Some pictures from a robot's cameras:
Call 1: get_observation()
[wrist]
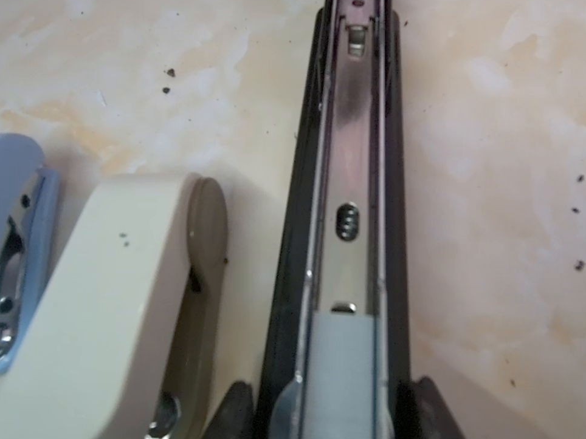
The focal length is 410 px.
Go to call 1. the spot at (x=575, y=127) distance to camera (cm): 12.4
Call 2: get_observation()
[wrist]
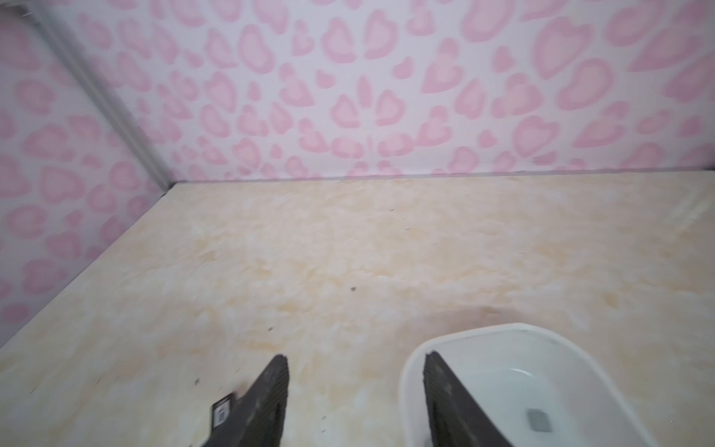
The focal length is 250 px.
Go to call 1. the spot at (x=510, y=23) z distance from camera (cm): 14.4
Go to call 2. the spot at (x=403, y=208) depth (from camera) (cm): 45.7
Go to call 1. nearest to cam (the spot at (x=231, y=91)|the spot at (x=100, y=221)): spot at (x=100, y=221)
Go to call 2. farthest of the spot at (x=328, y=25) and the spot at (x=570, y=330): spot at (x=328, y=25)
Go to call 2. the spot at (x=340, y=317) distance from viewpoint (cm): 33.0
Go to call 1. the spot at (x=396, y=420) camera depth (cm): 8.4
